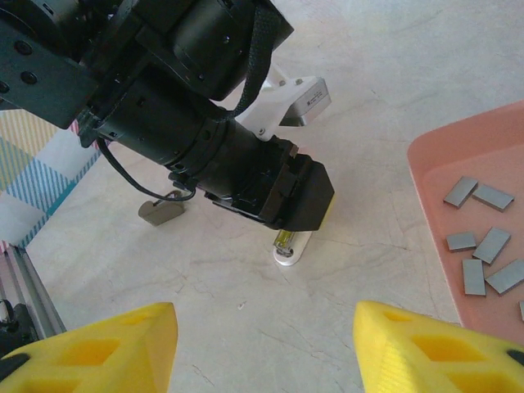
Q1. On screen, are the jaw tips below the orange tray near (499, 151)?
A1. Yes.

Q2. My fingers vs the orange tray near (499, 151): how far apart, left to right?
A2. Should be 20 cm to the right.

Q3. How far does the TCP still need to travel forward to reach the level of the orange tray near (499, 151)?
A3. Estimated 19 cm.

